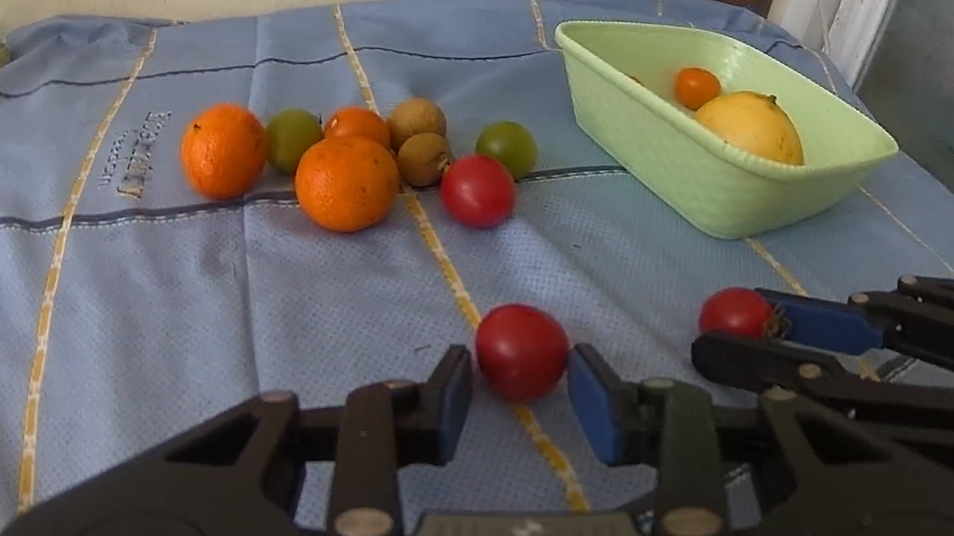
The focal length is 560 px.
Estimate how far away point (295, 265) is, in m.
0.189
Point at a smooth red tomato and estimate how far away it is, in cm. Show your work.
Position in the image: (522, 351)
Edge pixels: (475, 331), (562, 375)
Apparent size = √((562 - 475)² + (375 - 331)²) = 97 px
True size ≈ 2.6 cm
Depth = focal length × true size / apparent size = 560 × 2.6 / 97 = 15.0 cm
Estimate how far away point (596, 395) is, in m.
0.119
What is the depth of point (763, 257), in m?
0.252
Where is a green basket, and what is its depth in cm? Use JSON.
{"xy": [730, 195], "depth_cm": 23.0}
